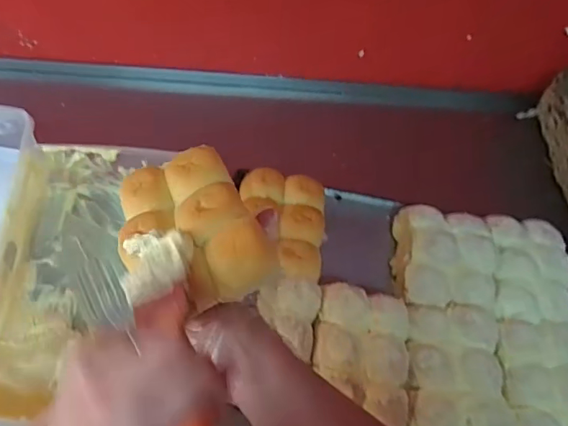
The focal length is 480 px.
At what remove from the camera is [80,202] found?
642 mm

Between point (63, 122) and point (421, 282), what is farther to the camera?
point (63, 122)

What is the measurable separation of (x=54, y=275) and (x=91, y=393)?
412 mm

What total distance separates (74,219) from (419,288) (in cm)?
46.2

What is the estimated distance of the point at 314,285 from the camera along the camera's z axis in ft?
2.009

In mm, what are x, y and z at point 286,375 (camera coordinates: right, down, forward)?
(-1, 130, 387)

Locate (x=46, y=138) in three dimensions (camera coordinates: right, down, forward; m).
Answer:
(-0.454, -0.143, 0.859)

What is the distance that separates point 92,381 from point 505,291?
1.861 ft

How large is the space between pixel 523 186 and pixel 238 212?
2.126ft

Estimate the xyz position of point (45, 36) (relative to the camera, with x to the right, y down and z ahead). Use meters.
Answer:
(-0.387, -0.288, 0.735)

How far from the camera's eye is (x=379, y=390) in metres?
0.555

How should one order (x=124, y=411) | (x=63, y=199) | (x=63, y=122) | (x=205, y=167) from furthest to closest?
(x=63, y=122) → (x=63, y=199) → (x=205, y=167) → (x=124, y=411)

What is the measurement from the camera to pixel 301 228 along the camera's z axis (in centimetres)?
63.3

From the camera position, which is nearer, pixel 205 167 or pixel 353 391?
pixel 205 167

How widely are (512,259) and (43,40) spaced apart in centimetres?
75.8

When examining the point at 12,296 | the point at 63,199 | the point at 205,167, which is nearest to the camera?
the point at 205,167

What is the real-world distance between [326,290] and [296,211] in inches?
4.25

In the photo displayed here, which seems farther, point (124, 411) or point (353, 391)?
point (353, 391)

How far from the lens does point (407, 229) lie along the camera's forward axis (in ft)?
2.302

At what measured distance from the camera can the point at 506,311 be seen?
2.157 ft

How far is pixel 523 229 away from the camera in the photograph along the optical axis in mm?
717

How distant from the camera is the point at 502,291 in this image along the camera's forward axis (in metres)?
0.668

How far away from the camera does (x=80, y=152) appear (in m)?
0.591
